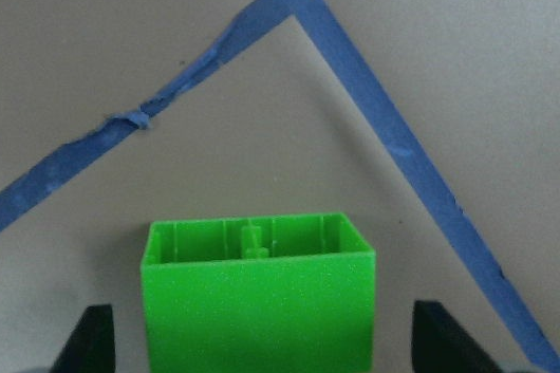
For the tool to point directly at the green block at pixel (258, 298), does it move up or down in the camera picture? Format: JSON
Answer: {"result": "up"}
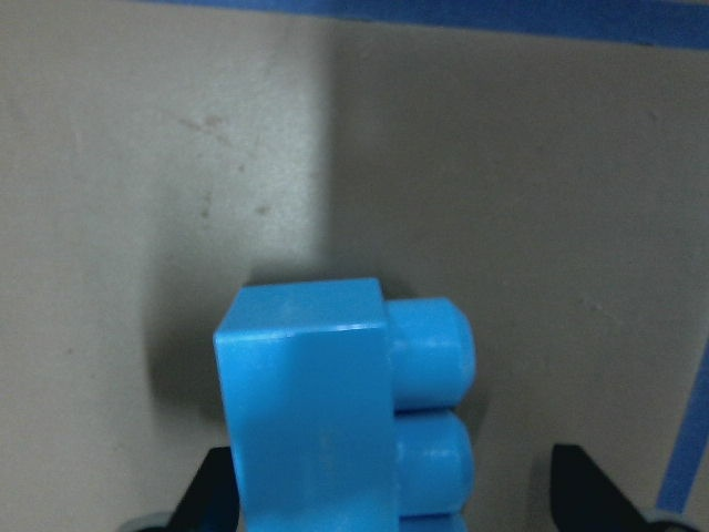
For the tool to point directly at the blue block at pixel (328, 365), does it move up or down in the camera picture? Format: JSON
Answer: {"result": "up"}
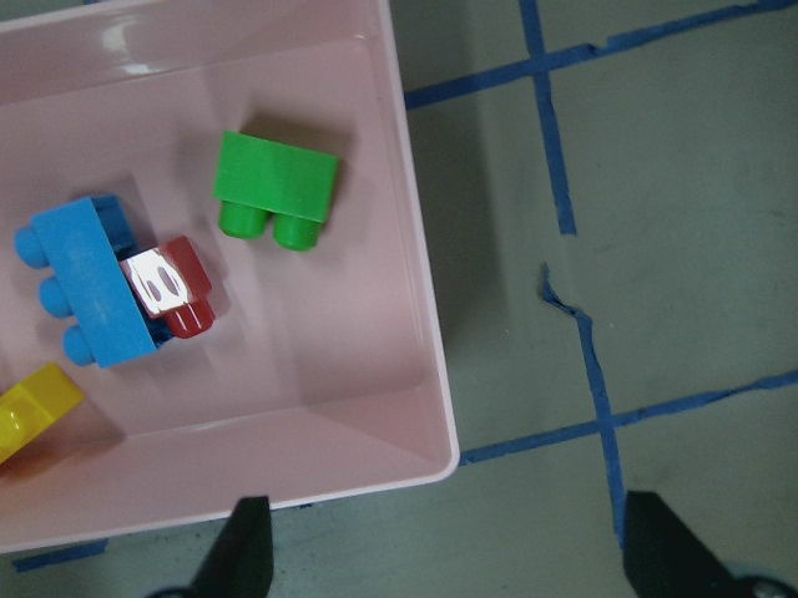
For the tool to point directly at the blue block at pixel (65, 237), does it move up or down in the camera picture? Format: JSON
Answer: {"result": "up"}
